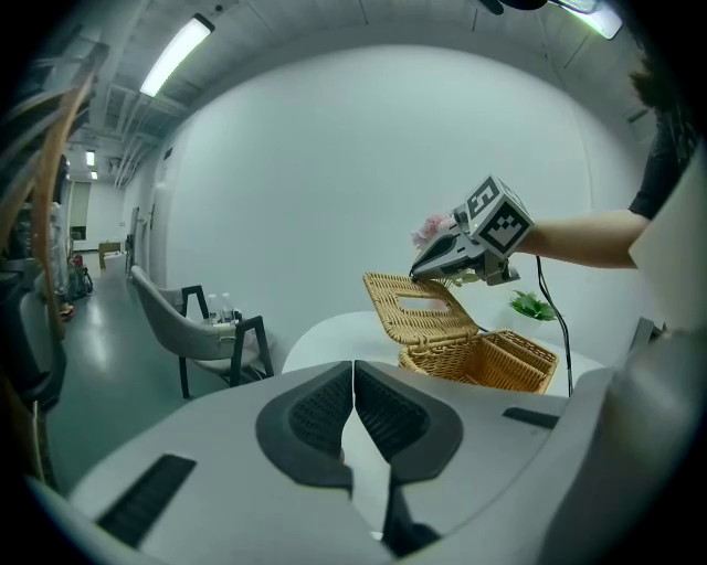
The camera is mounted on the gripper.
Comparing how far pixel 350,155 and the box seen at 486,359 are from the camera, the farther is pixel 350,155.
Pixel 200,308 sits 749 millimetres from the camera.
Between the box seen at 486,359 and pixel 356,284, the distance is 543 millimetres.
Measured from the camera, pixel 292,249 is 783 millimetres away.
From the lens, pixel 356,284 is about 713 millimetres away.
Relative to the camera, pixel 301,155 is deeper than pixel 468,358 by 473 millimetres.
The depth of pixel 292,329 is 836 millimetres.
